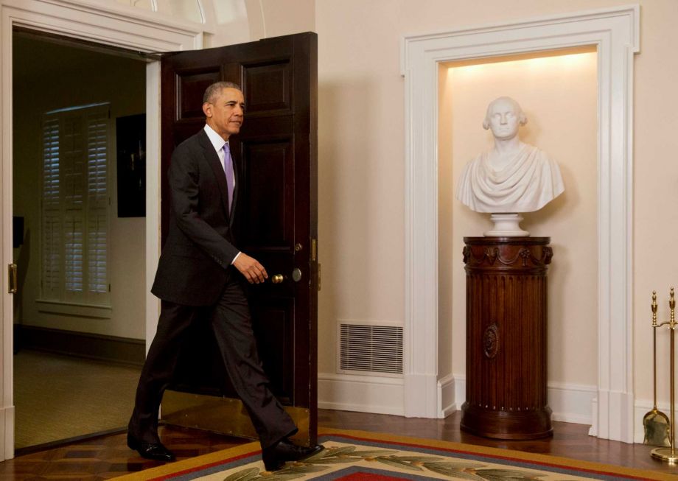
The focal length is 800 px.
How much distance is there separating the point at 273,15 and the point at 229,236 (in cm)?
183

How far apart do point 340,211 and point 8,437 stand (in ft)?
7.88

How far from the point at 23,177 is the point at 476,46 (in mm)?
5460

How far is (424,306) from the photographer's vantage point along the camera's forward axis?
4918 millimetres

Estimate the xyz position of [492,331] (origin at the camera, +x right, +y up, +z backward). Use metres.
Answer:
(0.86, -0.51, -4.49)

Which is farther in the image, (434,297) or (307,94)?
(434,297)

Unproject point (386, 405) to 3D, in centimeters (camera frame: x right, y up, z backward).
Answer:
(30, -104, -504)

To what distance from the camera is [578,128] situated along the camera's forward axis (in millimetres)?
4914

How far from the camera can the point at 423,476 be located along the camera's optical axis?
351 cm

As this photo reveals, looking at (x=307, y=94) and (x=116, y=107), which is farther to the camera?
(x=116, y=107)

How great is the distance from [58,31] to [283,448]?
2.37 metres

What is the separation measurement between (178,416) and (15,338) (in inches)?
174

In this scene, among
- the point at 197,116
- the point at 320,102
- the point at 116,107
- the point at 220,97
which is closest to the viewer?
the point at 220,97

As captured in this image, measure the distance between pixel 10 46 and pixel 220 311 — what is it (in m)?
1.67

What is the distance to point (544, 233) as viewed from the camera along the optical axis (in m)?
4.98

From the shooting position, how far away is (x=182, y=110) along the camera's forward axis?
4.52m

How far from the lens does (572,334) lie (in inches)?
193

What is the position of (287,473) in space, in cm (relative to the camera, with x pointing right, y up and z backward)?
(-23, -103, -353)

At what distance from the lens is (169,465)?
3711mm

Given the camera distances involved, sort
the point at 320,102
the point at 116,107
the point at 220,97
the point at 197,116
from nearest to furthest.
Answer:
1. the point at 220,97
2. the point at 197,116
3. the point at 320,102
4. the point at 116,107

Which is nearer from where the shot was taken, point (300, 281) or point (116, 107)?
point (300, 281)

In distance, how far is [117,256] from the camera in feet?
23.6

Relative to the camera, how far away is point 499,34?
4727 millimetres
